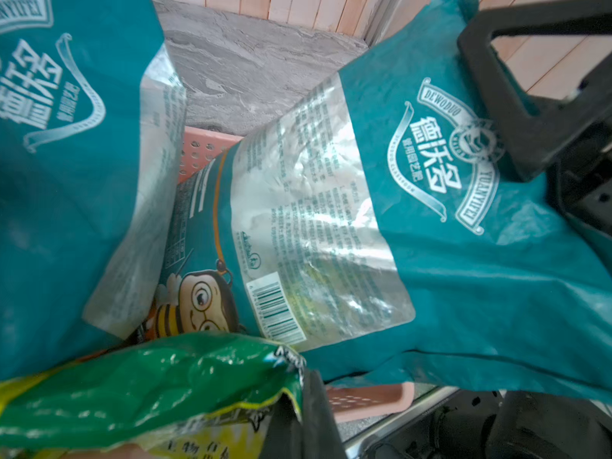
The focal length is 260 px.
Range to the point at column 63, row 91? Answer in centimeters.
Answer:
9.8 cm.
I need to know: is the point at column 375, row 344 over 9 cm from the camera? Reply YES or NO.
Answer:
YES.
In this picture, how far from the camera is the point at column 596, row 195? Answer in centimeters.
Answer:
9.4 cm.
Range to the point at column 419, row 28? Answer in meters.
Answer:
0.160 m.
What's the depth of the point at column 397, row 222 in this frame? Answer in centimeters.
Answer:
12.1 cm.
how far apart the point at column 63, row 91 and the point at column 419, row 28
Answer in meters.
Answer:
0.185 m.
